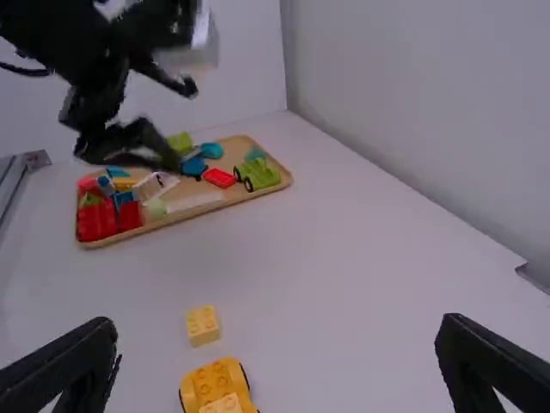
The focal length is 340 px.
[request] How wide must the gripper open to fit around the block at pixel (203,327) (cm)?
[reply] 3.1 centimetres
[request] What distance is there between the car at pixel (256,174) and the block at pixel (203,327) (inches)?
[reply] 12.7 inches
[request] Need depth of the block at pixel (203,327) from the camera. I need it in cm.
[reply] 36.0 centimetres
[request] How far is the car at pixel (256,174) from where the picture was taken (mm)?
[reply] 615 millimetres
